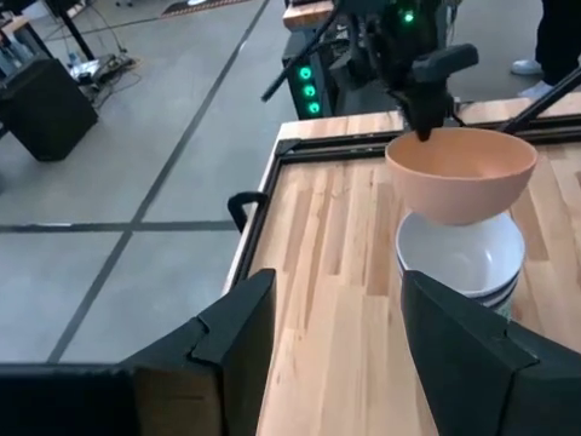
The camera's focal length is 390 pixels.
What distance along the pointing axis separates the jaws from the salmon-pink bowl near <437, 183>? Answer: 0.258 meters.
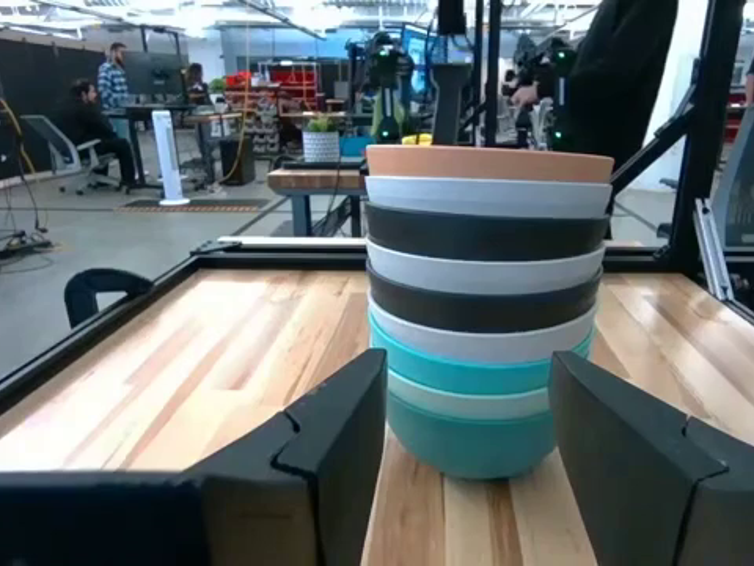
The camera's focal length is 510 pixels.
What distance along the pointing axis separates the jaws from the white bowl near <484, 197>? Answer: 0.144 meters.
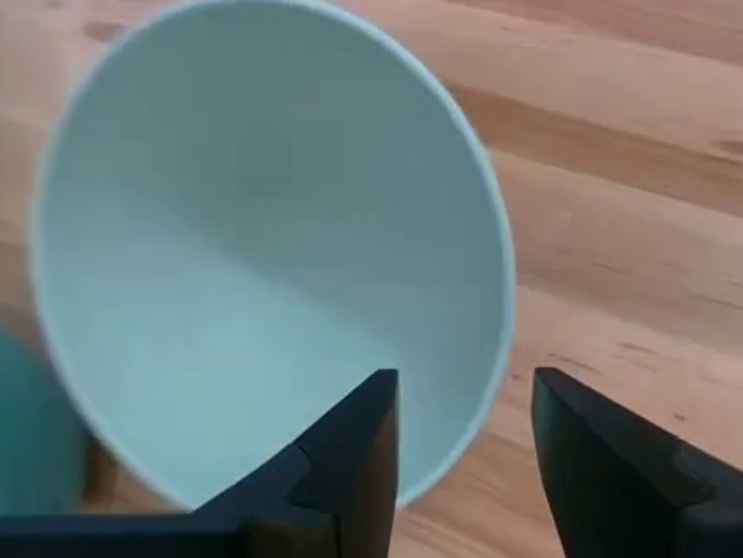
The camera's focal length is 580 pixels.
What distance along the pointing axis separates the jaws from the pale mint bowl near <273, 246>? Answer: 0.127 meters.
